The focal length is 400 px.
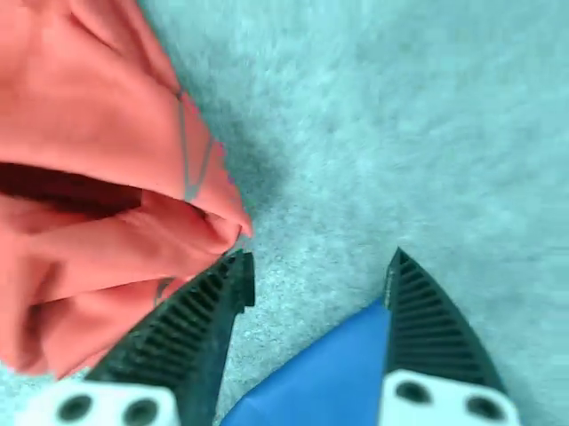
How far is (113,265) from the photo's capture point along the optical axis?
6.81 inches

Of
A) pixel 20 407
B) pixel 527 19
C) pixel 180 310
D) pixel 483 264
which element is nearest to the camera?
pixel 180 310

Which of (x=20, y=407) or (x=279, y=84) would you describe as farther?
(x=20, y=407)

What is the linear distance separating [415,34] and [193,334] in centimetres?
15.4

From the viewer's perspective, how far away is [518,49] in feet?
0.580

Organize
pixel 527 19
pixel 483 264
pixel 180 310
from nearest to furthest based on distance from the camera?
1. pixel 180 310
2. pixel 527 19
3. pixel 483 264

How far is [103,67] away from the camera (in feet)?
0.554

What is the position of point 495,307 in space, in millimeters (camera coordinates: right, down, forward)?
(120, 55, 225)

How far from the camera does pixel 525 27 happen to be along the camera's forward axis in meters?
0.173

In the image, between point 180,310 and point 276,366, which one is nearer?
point 180,310

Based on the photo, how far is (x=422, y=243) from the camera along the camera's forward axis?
212 millimetres

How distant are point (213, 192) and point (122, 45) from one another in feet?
0.241

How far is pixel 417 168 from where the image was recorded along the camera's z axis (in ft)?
0.647

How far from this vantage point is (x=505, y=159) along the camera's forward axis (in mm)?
195

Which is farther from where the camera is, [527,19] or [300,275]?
[300,275]

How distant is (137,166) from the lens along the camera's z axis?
159 millimetres

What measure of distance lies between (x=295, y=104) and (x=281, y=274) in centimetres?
9.1

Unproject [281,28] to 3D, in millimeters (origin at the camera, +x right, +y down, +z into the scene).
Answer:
(1, -78, 176)

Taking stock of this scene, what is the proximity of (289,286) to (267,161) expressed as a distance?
72mm

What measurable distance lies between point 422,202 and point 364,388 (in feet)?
0.353

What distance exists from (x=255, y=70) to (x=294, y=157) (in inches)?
1.73

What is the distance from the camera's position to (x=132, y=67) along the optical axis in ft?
0.554

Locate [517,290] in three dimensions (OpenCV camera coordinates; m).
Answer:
(0.130, 0.045, 0.221)
